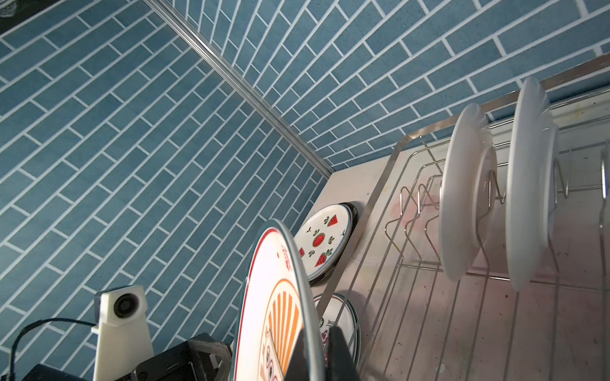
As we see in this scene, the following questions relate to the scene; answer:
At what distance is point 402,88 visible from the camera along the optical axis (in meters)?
0.551

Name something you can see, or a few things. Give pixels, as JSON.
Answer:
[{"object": "lettered plate", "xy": [331, 315]}]

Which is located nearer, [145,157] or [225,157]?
[145,157]

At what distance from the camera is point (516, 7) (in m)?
0.350

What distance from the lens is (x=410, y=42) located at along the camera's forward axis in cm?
46.6

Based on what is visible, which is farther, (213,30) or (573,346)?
(213,30)

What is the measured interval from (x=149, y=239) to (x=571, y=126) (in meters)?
0.888

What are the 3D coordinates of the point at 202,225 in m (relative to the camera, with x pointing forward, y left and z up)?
(0.767, 0.299, -0.099)

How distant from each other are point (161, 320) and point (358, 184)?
63.2cm

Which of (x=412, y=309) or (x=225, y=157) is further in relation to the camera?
(x=225, y=157)

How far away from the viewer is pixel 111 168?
2.241 feet

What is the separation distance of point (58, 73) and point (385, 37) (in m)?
0.771

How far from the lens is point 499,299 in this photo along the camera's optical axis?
279 mm

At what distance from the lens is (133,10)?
2.464 ft

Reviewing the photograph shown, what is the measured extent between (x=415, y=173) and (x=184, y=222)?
63.0cm

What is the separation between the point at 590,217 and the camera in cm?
25.9

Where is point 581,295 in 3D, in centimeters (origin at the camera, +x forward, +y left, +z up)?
(22.8, -26.5, -9.4)

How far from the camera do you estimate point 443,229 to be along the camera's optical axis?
0.221 m
